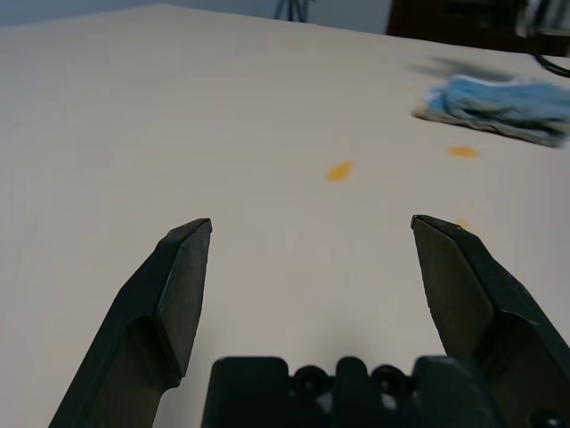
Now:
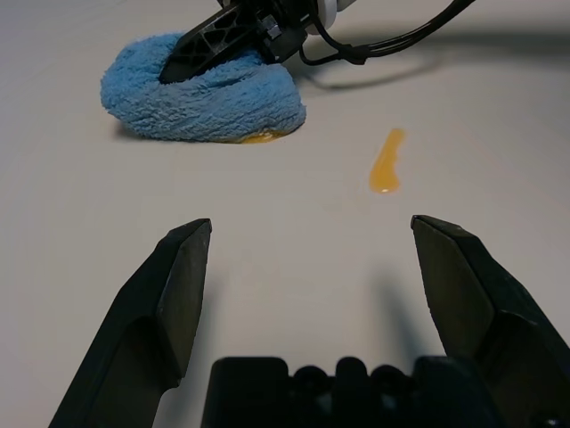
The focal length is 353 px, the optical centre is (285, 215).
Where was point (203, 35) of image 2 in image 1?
moved
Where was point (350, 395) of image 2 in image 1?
on the gripper
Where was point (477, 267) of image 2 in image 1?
on the gripper
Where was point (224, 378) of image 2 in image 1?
on the gripper
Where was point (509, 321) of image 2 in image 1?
on the gripper
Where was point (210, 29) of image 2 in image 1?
moved
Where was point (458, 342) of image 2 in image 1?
on the gripper
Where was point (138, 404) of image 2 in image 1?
on the gripper
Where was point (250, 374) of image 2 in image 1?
on the gripper
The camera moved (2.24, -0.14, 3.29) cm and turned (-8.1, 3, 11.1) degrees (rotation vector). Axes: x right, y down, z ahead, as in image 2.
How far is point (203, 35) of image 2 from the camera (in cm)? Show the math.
In image 1: it moved, so can't triangulate
Depth ≈ 25.2 cm
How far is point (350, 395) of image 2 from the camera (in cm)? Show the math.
In image 1: it moves with the camera, so can't triangulate
Depth ≈ 6.0 cm
